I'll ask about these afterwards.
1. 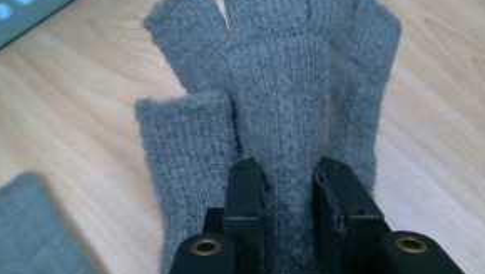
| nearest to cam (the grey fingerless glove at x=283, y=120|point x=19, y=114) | grey fingerless glove at x=283, y=120 |
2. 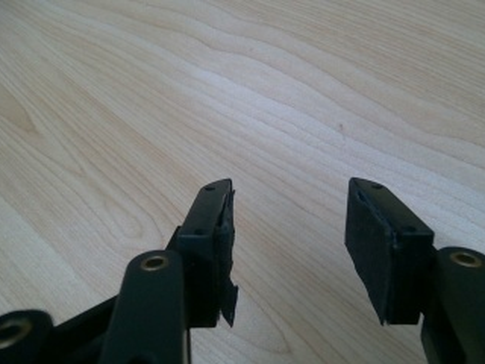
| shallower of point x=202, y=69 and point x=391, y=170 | point x=391, y=170 |
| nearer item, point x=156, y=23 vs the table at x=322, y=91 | table at x=322, y=91 |
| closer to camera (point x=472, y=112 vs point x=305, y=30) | point x=472, y=112 |
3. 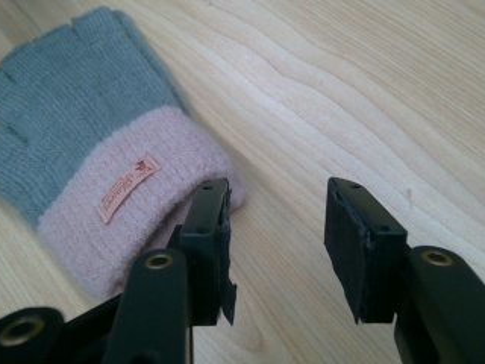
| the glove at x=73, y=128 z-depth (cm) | 18 |
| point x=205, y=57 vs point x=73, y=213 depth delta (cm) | 4 |
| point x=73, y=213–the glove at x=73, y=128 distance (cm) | 5 |
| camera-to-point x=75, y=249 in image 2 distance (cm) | 17 |
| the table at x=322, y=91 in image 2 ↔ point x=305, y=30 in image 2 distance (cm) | 5 |
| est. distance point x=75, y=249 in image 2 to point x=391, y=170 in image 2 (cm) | 16 |
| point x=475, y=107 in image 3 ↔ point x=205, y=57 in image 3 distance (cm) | 15 |
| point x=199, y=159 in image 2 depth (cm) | 18 |
